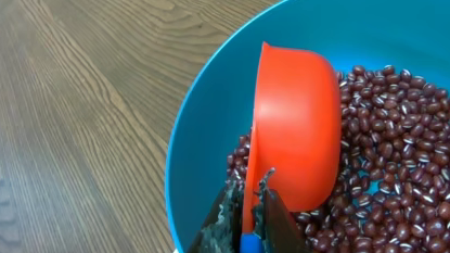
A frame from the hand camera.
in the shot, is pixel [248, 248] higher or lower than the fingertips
lower
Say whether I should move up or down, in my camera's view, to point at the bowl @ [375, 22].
up
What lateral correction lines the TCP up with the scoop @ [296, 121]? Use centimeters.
right by 1.2
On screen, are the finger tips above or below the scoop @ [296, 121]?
below
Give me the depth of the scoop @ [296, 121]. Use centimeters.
11.3
